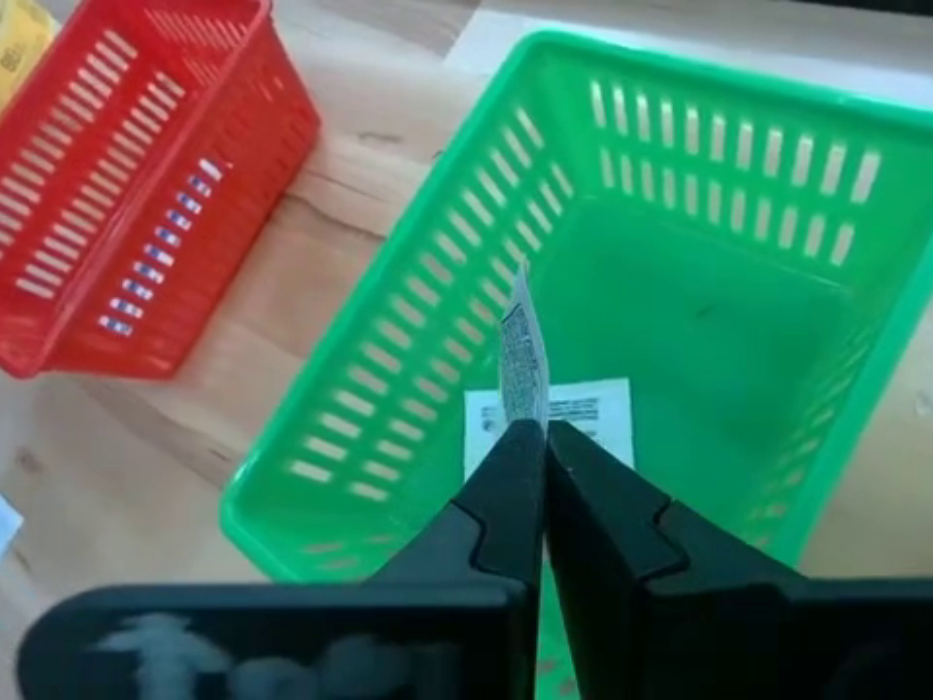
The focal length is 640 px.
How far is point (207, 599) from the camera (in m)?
0.035
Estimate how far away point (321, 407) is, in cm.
16.0
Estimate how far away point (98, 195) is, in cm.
28.5
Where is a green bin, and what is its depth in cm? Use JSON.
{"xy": [809, 175], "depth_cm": 15.0}
